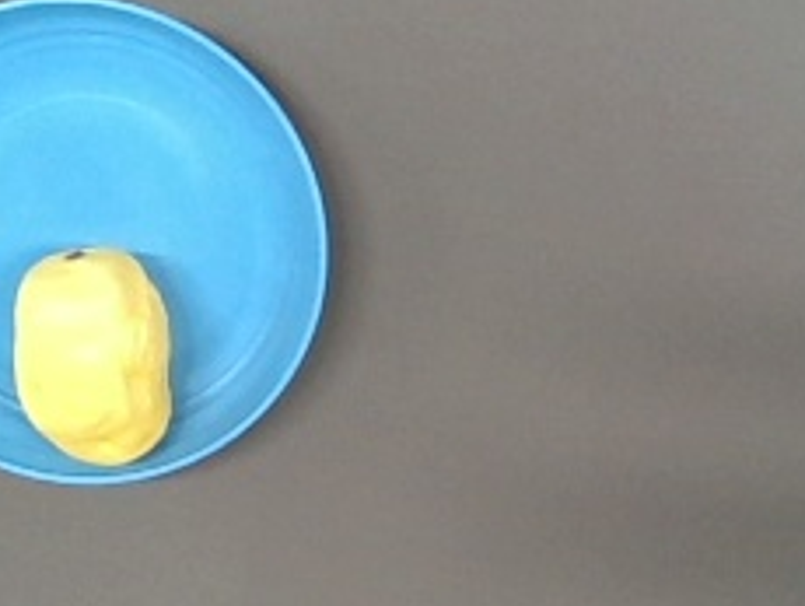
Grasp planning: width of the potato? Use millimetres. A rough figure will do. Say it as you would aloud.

Fifty-nine millimetres.

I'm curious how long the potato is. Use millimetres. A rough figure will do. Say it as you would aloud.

Eighty-six millimetres.

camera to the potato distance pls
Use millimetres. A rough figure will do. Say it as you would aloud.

Five hundred twenty millimetres.

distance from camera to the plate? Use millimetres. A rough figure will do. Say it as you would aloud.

Five hundred forty-eight millimetres.

